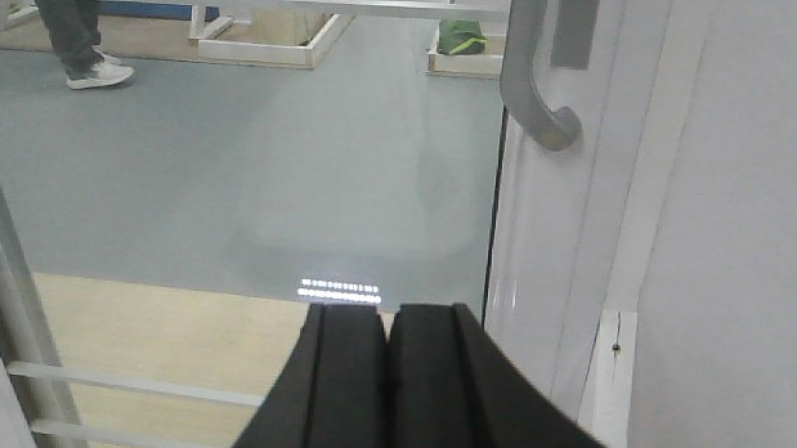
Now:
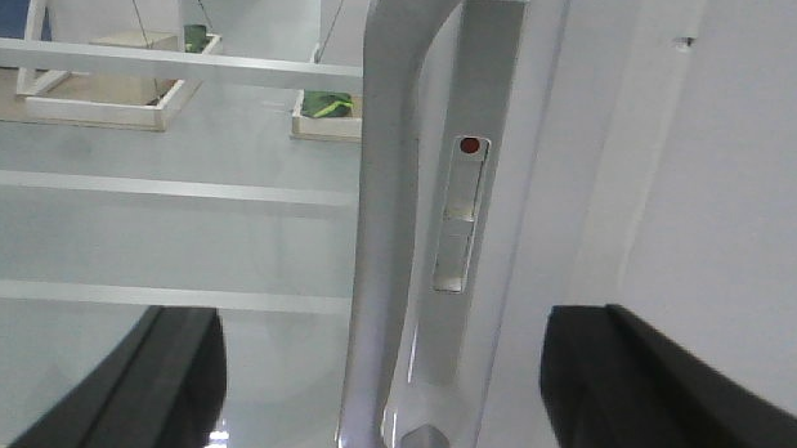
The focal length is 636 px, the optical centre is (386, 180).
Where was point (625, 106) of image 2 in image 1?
out of view
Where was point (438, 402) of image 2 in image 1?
[573, 82]
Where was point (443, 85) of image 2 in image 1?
out of view
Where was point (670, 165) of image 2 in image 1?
out of view
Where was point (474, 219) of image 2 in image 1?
out of view
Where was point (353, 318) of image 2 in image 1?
out of view
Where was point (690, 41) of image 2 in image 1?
out of view
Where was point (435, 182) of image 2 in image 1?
out of view
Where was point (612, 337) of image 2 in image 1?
on the gripper
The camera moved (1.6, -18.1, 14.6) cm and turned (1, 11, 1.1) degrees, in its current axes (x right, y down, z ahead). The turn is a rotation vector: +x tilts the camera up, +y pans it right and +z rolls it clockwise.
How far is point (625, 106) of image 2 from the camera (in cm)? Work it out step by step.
Match in image 1: out of view, so can't triangulate
Depth by eye ≈ 27.8 cm
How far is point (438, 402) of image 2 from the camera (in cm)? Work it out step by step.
Match in image 1: (573, 82)
Lens distortion: small
Corrected for the turn = (573, 82) rotated by (-1, -11, -1.1) degrees = (444, 94)
Parallax in y = 94 − 402 = -308 px
Pixels from centre = 94 − 180 = -86 px
Depth = (focal length × move down − pixels from centre × move ahead) / parallax = (636 × (-18.1) − (-86) × 14.6) / (-308) = (-11511.6 − (-1255.6)) / (-308) = -10256 / (-308) = 33.3 cm
